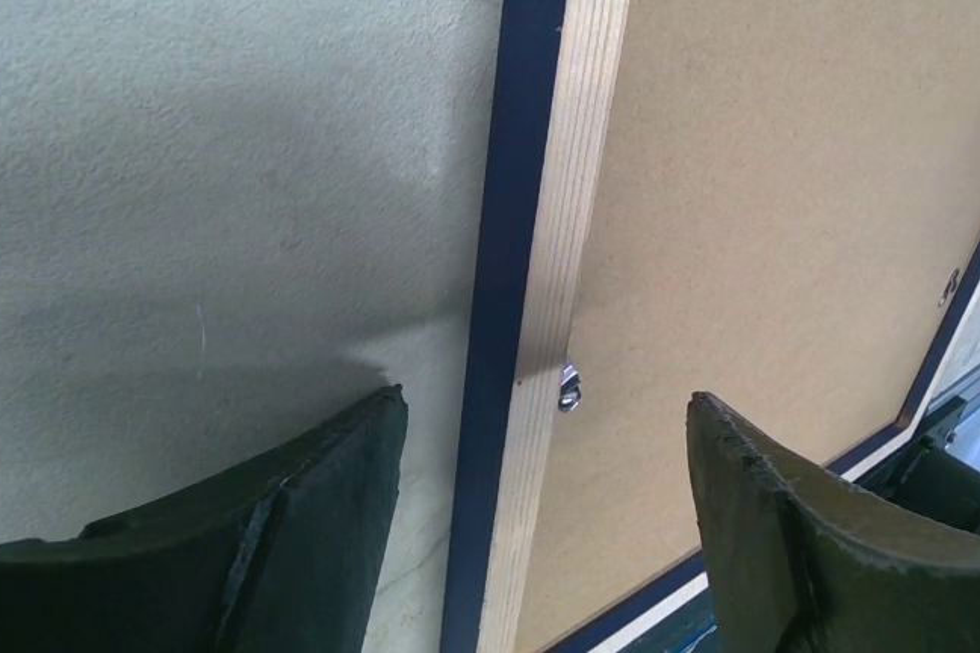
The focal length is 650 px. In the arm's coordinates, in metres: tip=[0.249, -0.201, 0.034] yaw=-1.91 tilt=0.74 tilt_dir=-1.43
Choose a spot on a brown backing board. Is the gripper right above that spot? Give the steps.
Brown backing board: at (844, 55)
Where the gripper would land: (524, 385)
Gap right in the picture ≈ 0.129 m
Gap up in the picture ≈ 0.061 m
Picture right, in the arm's axes = (cos(yaw), sin(yaw)) = (cos(-1.91), sin(-1.91)) = (-0.333, -0.943)
Picture up, in the arm's axes = (-sin(yaw), cos(yaw)) = (0.943, -0.333)
Move = gap right · picture right + gap up · picture up = 0.129 · (-0.333, -0.943) + 0.061 · (0.943, -0.333) = (0.015, -0.142) m
Goal = tip + move = (0.249, -0.201) + (0.015, -0.142) = (0.264, -0.343) m
Length of the move = √(0.015² + (-0.142)²) = 0.143 m
Lined up (within 0.02 m)? 0.143 ≥ 0.02, so no
